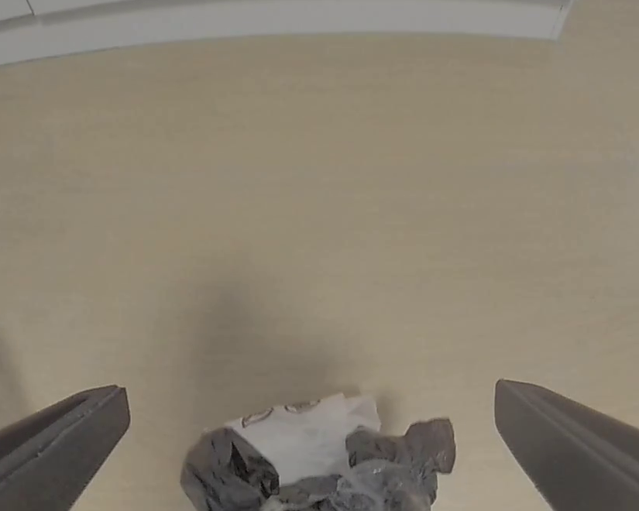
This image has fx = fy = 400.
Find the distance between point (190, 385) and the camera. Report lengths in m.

approx. 0.291m

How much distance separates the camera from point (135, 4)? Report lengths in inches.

approx. 17.7in

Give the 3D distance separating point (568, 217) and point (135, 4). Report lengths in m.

approx. 0.593m

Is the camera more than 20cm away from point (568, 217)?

yes

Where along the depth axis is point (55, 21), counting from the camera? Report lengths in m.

approx. 0.458m

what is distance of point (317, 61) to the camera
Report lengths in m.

approx. 0.479m

